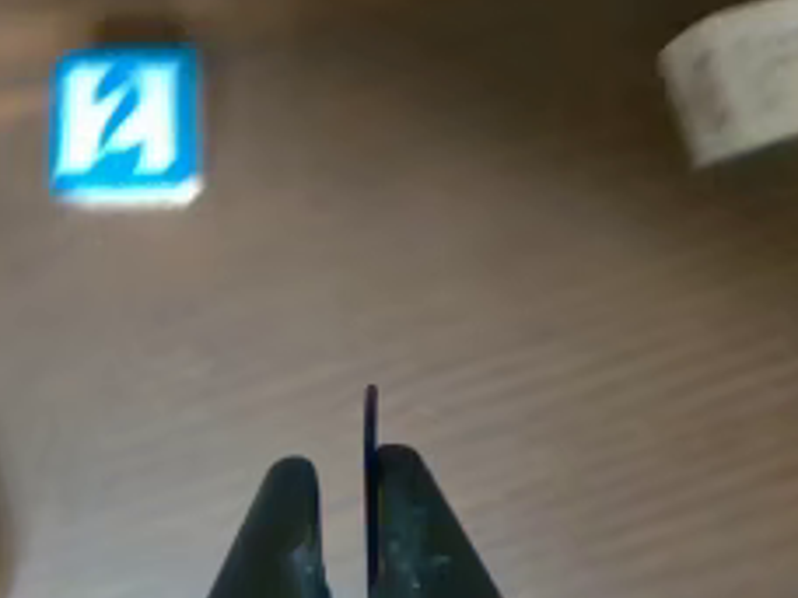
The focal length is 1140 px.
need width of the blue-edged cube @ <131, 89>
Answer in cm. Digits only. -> 3.1
